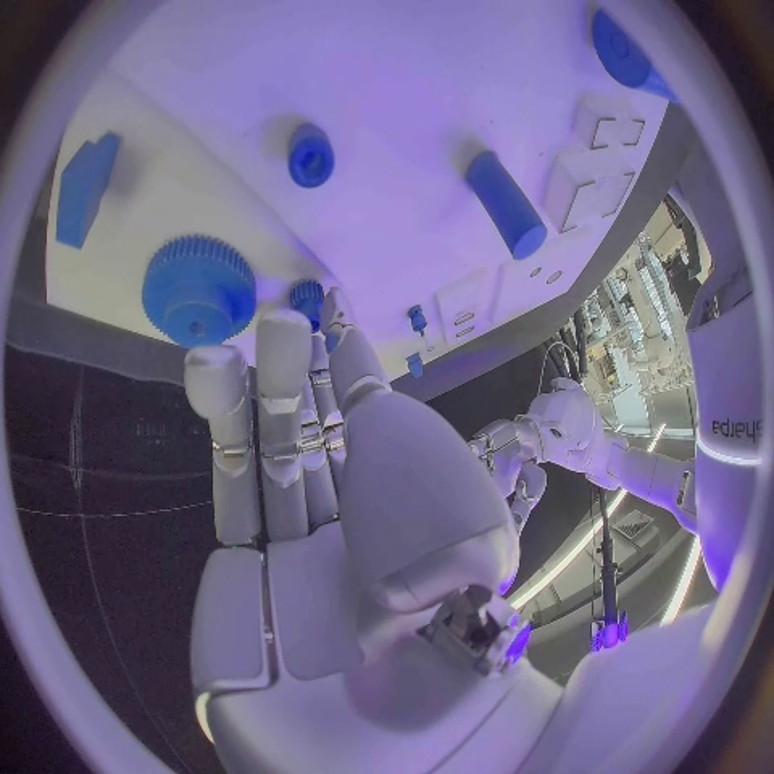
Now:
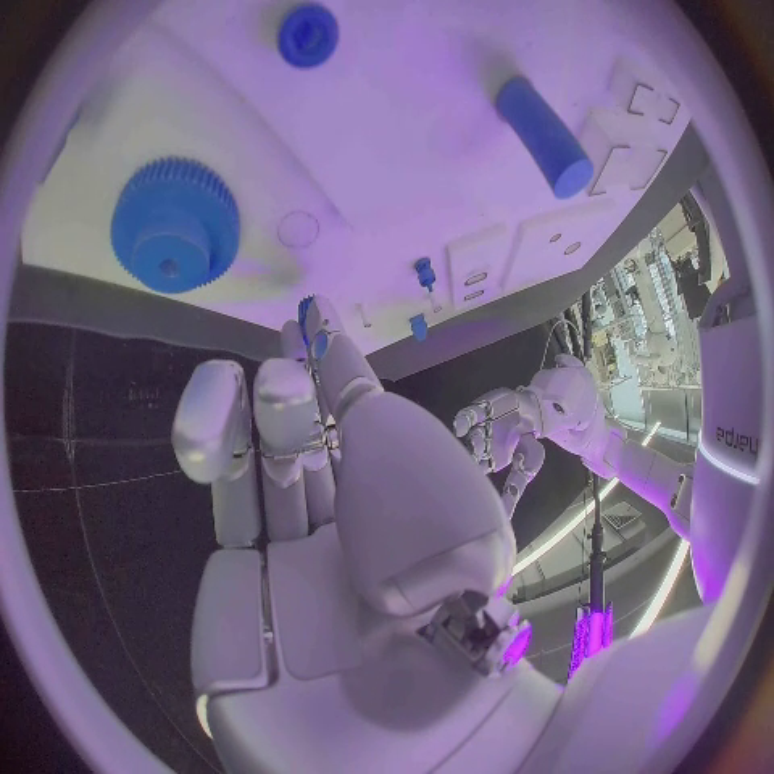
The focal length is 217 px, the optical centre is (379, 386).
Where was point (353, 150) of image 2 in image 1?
[350, 232]
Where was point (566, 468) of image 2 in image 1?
[573, 488]
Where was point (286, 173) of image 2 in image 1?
[294, 250]
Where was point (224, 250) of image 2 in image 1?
[244, 313]
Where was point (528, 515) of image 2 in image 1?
[537, 538]
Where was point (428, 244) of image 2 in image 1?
[418, 294]
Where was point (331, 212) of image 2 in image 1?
[332, 277]
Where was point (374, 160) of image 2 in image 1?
[367, 237]
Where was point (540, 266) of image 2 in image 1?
[525, 298]
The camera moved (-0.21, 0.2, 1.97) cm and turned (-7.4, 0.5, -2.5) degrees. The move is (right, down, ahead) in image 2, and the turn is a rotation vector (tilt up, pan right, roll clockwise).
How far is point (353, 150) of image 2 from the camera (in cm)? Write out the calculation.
Same point in image 1: (350, 232)
Lens distortion: too large to triangulate
Depth ≈ 6.4 cm
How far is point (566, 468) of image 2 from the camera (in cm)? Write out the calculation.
Same point in image 1: (573, 488)
Lens distortion: too large to triangulate
Depth ≈ 108.4 cm
